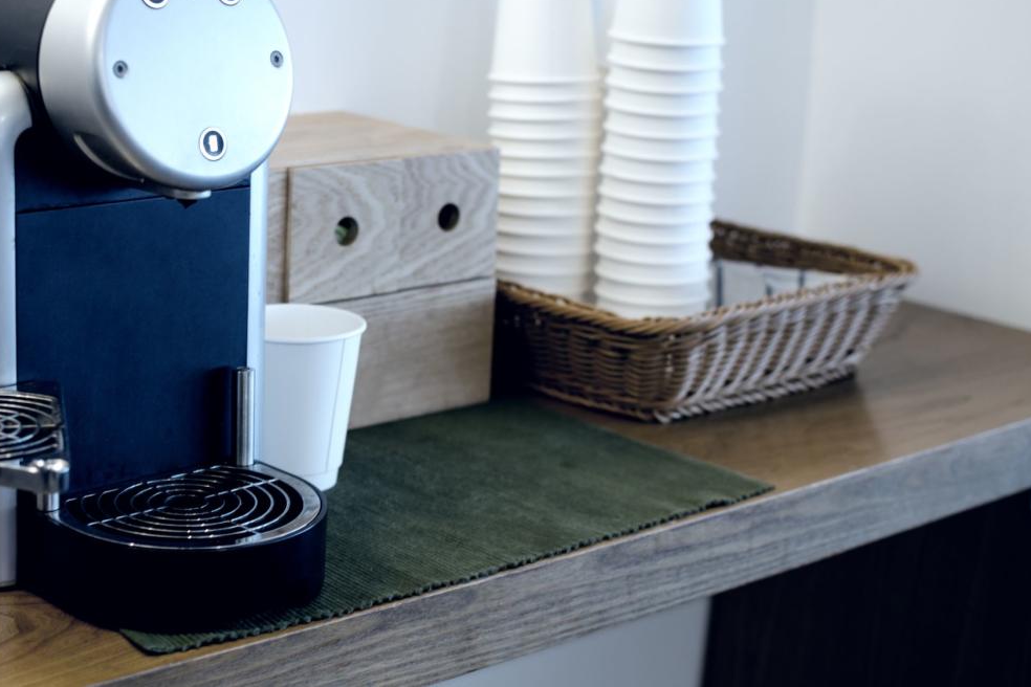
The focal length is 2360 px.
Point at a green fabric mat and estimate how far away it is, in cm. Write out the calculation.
Pixel: (477, 505)
Edge pixels: (128, 630), (764, 484)
Apparent size = sqrt((764 - 128)^2 + (630 - 484)^2) = 653 px
Real size ≈ 33.8 cm
Depth = focal length * real size / apparent size = 2360 * 33.8 / 653 = 122.2 cm
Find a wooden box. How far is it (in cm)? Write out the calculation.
Pixel: (390, 253)
Edge pixels: (332, 112), (453, 406)
Apparent size = sqrt((453 - 332)^2 + (406 - 112)^2) = 318 px
Real size ≈ 17.8 cm
Depth = focal length * real size / apparent size = 2360 * 17.8 / 318 = 132.1 cm
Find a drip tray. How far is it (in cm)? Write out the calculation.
Pixel: (178, 550)
Edge pixels: (19, 562), (324, 536)
Apparent size = sqrt((324 - 19)^2 + (562 - 536)^2) = 306 px
Real size ≈ 13.5 cm
Depth = focal length * real size / apparent size = 2360 * 13.5 / 306 = 104.1 cm
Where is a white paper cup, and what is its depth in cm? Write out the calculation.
Pixel: (308, 389)
Edge pixels: (303, 478), (314, 305)
Apparent size = sqrt((314 - 303)^2 + (478 - 305)^2) = 173 px
Real size ≈ 8.7 cm
Depth = focal length * real size / apparent size = 2360 * 8.7 / 173 = 118.7 cm
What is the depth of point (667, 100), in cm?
140.0
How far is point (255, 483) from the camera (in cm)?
109.5
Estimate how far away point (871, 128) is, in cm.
173.4
